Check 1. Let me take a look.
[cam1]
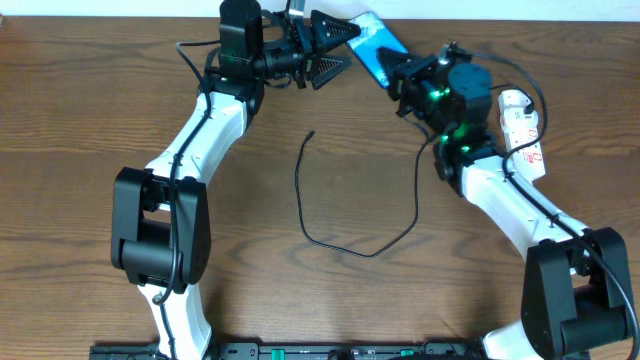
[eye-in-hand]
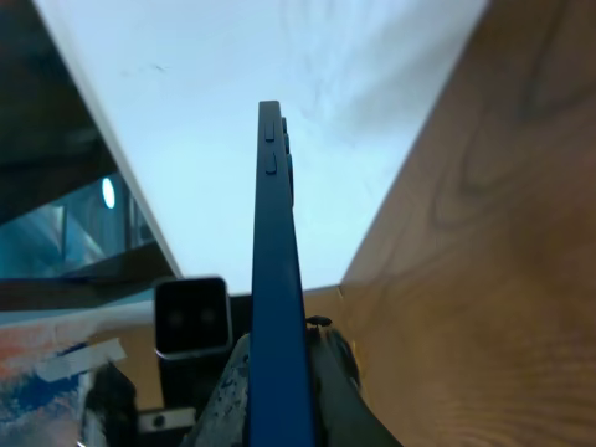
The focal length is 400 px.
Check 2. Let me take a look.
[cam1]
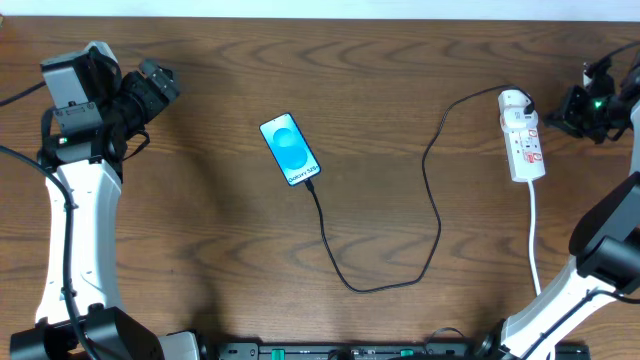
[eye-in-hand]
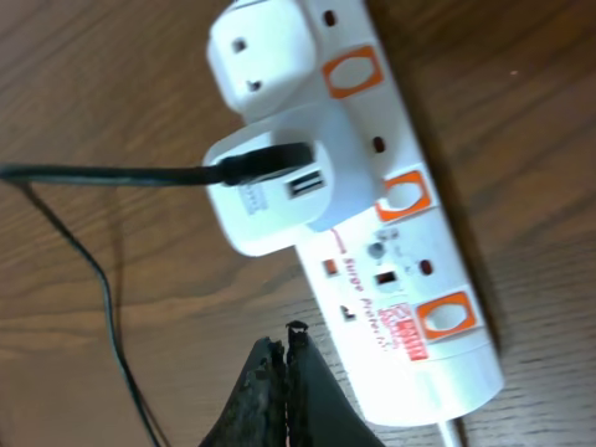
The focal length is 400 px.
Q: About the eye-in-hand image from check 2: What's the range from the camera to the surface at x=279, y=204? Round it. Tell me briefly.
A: It's roughly 15cm from the lens.
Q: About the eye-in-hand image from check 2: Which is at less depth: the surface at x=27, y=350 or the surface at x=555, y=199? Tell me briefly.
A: Should be the surface at x=555, y=199.
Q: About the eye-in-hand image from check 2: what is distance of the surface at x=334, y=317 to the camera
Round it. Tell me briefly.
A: Depth: 19cm.
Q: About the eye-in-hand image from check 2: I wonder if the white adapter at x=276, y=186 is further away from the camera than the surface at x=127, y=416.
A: no
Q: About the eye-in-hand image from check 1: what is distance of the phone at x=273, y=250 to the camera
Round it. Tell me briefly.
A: 9cm from the camera.
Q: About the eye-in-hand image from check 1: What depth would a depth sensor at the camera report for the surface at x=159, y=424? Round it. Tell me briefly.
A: It's 20cm away.
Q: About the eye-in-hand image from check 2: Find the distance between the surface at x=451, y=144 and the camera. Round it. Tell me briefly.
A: 18cm.
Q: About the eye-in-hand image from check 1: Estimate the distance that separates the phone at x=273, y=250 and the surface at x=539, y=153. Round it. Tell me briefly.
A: My estimate is 31cm.
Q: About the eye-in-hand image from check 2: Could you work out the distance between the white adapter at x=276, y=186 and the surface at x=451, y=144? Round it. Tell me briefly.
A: Around 8cm, point to point.
